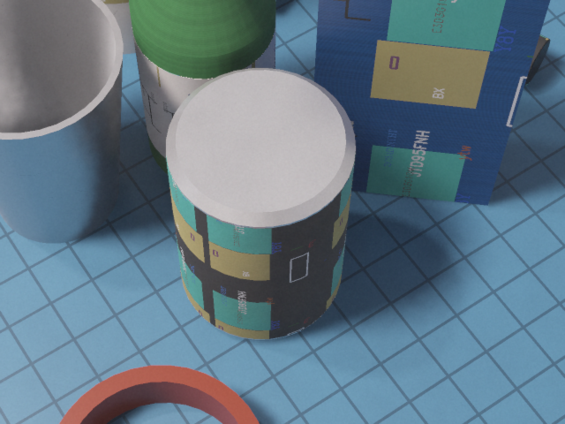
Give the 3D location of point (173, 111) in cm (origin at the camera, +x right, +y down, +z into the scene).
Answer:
(-4.8, -4.4, 54.7)

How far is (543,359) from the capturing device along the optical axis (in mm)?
555

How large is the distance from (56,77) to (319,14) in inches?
5.71

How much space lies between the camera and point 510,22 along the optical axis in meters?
0.477

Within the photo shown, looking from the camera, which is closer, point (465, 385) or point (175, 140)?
point (175, 140)

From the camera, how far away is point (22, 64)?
1.843 ft

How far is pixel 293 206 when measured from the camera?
466 millimetres

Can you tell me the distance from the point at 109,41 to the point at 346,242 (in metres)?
0.147

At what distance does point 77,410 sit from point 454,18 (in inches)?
8.68

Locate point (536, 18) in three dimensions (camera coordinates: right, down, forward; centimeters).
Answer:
(9.7, -7.3, 47.4)

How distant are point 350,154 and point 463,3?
71 mm

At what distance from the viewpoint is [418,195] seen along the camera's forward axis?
0.594 meters

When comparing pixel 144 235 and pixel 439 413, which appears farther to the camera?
pixel 144 235

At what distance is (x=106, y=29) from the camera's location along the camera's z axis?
0.521 metres

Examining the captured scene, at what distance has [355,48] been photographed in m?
0.503

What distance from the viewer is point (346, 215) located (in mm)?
508
